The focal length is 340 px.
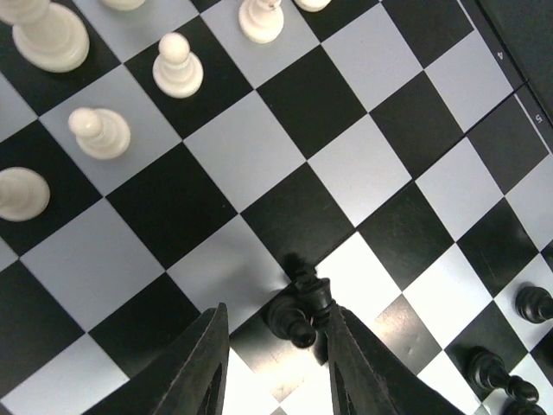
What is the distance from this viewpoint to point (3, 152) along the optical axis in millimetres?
104

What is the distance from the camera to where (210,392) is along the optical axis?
0.265 ft

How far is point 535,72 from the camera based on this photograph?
6.59 inches

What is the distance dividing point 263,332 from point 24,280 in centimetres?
7.9

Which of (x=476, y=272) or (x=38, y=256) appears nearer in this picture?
(x=38, y=256)

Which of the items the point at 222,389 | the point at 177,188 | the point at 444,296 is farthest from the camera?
the point at 444,296

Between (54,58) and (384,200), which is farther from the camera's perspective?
(384,200)

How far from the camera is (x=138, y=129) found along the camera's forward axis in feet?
0.368

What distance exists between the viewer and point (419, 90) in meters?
0.136

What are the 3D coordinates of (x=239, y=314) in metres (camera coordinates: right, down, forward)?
(-0.014, 0.037, 0.120)

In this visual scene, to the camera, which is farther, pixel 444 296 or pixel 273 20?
pixel 444 296

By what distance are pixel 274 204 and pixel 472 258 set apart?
8.8 centimetres

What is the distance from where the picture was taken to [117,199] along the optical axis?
0.365 ft

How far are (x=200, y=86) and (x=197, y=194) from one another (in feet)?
0.122

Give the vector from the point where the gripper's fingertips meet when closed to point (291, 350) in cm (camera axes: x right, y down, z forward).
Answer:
(0.4, 1.9, 2.9)

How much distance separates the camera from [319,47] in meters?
0.126

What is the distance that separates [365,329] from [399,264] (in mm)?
65

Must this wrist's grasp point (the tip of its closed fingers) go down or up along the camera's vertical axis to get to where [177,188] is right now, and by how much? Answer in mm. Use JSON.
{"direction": "up", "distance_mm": 40}

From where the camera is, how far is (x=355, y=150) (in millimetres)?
129

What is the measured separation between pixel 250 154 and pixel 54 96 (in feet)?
0.213

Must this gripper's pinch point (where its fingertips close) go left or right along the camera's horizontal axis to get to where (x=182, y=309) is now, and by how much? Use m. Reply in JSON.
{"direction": "left", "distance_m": 0.033}

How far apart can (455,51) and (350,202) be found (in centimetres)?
7.9

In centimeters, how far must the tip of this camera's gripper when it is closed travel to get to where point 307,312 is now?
2.3

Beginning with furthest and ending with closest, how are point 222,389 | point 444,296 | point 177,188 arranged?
point 444,296
point 177,188
point 222,389

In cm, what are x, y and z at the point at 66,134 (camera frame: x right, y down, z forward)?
(-6.8, -2.4, 10.8)

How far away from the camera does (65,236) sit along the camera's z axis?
0.108 meters

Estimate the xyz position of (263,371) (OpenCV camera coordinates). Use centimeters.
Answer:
(-0.5, 5.8, 12.2)
